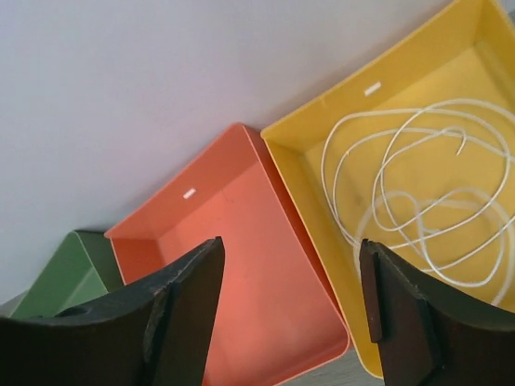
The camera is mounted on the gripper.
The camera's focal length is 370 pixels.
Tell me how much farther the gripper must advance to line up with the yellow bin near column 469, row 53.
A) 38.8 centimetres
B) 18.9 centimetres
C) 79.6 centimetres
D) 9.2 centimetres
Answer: B
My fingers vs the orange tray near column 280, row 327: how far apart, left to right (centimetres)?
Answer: 1.4 centimetres left
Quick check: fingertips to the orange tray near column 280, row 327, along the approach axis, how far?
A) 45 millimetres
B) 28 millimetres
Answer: A
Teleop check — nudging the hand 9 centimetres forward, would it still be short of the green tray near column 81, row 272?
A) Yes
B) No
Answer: A
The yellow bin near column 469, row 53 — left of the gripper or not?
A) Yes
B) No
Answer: B
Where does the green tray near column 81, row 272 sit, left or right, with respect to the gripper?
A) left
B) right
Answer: A
